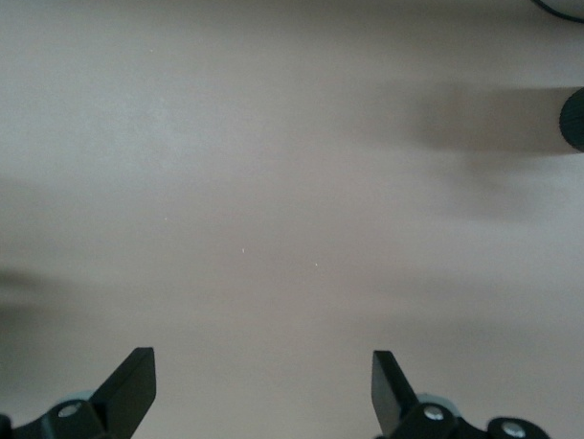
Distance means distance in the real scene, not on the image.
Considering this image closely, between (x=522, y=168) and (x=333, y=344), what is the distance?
1.297ft

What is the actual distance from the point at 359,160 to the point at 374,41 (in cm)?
17.4

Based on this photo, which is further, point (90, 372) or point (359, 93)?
point (90, 372)

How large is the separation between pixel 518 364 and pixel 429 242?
24.6 centimetres

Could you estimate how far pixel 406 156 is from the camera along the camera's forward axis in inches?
22.00

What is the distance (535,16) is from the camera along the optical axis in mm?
534

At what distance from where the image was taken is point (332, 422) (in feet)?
1.971

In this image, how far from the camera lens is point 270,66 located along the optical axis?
0.554 metres

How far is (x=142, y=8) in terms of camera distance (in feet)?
1.811

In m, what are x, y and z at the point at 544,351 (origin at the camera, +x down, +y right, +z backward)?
(0.208, 0.398, -0.577)

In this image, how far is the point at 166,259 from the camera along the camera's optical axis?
1.924 ft

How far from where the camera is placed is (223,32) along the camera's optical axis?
551mm

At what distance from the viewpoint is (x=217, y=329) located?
0.594 metres

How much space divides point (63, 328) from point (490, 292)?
0.690 metres

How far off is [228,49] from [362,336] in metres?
0.488

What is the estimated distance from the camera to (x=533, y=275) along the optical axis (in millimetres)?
568

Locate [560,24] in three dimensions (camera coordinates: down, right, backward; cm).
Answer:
(-28.0, 38.6, -53.4)

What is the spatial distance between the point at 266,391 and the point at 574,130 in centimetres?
60.0

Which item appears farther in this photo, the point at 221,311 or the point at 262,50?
the point at 221,311

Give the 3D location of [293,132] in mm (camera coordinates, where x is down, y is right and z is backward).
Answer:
(-131, 2, -561)
